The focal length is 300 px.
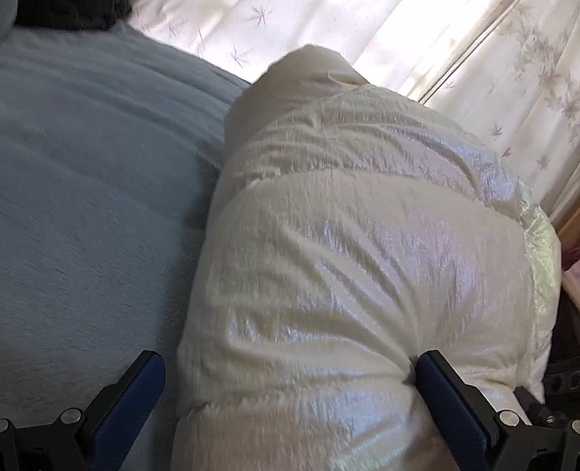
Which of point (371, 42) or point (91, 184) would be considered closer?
point (91, 184)

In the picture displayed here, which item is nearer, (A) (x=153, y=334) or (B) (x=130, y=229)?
(A) (x=153, y=334)

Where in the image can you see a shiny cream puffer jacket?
(350, 280)

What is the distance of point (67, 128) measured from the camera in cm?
11.9

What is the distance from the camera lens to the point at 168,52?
1.053 feet

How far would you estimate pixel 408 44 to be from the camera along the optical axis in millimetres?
789

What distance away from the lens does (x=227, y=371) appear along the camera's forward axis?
0.07 metres

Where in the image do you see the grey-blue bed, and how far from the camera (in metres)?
(46, 231), 0.077 metres

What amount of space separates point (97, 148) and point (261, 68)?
2.857 ft

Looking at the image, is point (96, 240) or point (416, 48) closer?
point (96, 240)

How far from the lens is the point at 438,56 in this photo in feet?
2.62

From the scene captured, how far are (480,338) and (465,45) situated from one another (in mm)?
1104

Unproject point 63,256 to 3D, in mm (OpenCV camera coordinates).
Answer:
(-73, 4, 76)

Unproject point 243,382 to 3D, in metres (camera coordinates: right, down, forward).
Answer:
(-0.012, 0.039, 0.072)

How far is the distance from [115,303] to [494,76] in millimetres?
1244

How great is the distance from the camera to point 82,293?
72 millimetres

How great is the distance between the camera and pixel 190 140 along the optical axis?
177 millimetres

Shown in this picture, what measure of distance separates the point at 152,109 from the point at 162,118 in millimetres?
14

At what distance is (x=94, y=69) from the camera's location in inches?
7.24
